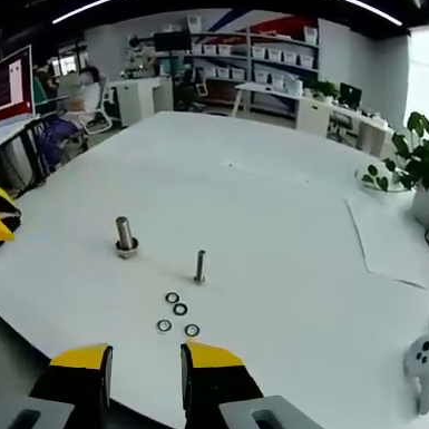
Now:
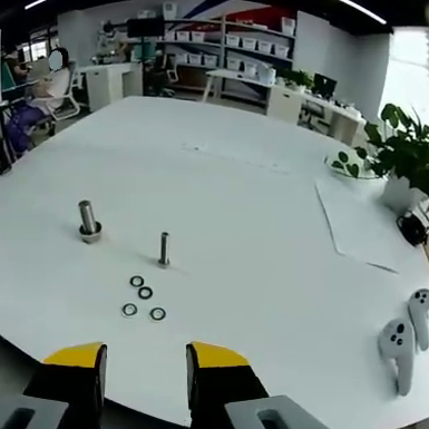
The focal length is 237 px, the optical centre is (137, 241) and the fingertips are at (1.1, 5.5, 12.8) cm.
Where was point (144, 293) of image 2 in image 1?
[179, 309]
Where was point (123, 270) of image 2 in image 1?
[158, 286]
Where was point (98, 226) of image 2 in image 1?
[135, 242]
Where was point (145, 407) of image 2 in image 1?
[164, 419]
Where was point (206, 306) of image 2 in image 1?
[239, 324]
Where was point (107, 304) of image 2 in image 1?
[142, 320]
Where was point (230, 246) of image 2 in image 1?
[263, 264]
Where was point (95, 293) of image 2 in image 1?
[130, 308]
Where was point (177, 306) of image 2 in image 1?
[211, 323]
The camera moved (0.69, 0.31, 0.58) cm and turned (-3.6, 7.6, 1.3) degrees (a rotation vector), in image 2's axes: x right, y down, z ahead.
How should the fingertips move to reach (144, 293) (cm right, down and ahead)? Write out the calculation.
Same point in image 1: (179, 309)
Lens distortion: small
With the camera's turn undone = (179, 309) rotated by (3.6, -7.6, -1.3) degrees = (148, 292)
Disparity in x = 148 - 144 = 4 px, too small to triangulate
Estimated depth ≈ 30.0 cm
Right of the camera = (x - centre x) · depth / focal length = (144 - 137) · 30.0 / 237 = 0.9 cm
Down from the camera = (y - centre y) · depth / focal length = (293 - 241) · 30.0 / 237 = 6.6 cm
From the fingertips = (right, down, depth) - fingertips = (0.9, 6.6, 30.0) - (1.1, 5.5, 12.8) = (-0.2, 1.1, 17.2) cm
Is that point where the fingertips would close? no
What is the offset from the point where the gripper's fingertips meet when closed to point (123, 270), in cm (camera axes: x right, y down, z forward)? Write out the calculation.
Same point in image 1: (158, 286)
Lens distortion: small
With the camera's turn undone = (158, 286) rotated by (3.6, -7.6, -1.3) degrees = (127, 270)
Disparity in x = 127 - 123 = 4 px, too small to triangulate
Estimated depth ≈ 32.8 cm
Right of the camera ≈ -2.1 cm
Down from the camera ≈ 4.0 cm
From the fingertips = (right, down, depth) - fingertips = (-2.1, 4.0, 32.8) - (1.1, 5.5, 12.8) = (-3.2, -1.5, 20.0) cm
Is that point where the fingertips would close? no
